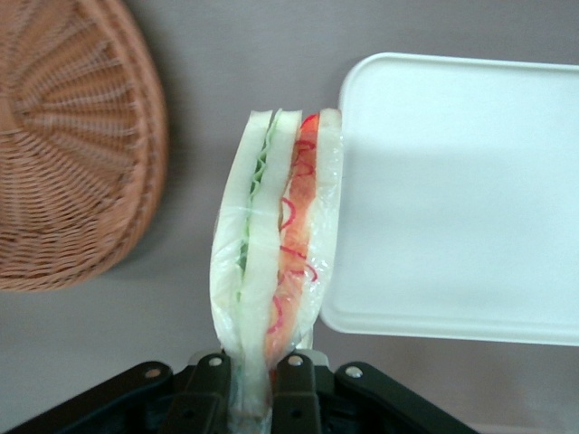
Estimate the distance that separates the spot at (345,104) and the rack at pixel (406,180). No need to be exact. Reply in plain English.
No rack in view, so I can't say.

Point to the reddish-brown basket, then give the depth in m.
(68,144), 0.30 metres

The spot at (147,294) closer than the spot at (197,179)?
no

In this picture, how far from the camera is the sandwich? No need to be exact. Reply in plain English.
Maybe 0.13 metres.

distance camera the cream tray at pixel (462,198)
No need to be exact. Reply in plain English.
About 0.32 metres.

